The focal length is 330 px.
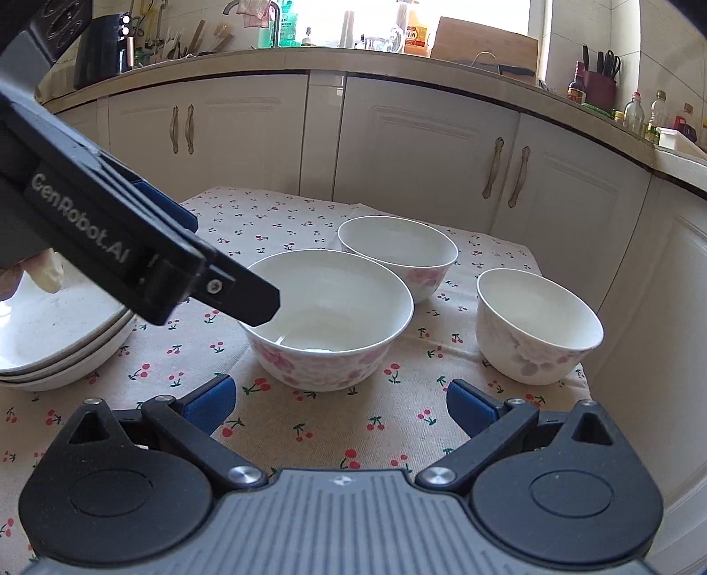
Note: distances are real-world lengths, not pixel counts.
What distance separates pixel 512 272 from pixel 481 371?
9.4 centimetres

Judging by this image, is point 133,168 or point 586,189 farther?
point 133,168

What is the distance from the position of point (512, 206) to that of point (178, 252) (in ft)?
2.412

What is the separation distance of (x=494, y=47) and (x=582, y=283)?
31.43 inches

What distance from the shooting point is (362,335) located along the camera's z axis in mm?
237

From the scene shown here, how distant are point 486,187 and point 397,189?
0.665 ft

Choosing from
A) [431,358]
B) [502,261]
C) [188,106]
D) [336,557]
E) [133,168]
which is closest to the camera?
[336,557]

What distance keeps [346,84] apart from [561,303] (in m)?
0.626

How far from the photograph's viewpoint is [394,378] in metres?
0.220

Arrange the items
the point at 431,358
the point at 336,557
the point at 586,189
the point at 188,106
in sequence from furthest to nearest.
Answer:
the point at 188,106
the point at 586,189
the point at 431,358
the point at 336,557

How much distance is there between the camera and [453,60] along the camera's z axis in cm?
79.7

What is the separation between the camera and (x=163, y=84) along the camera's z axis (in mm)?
681

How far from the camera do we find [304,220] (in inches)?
17.67

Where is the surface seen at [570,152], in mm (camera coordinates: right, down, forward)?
(492, -326, 529)

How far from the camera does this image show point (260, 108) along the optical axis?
67.8cm

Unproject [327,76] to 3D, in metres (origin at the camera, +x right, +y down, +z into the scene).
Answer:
(-0.033, -0.499, 0.601)

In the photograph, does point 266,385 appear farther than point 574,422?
Yes

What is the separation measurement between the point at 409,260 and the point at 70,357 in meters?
0.303

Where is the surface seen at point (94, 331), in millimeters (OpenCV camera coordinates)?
(-148, 17, 156)

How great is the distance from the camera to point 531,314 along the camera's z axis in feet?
0.847

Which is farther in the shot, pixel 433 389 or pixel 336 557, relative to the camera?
pixel 433 389

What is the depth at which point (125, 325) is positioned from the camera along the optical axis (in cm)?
18.6

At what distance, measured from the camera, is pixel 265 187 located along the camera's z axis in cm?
79.3
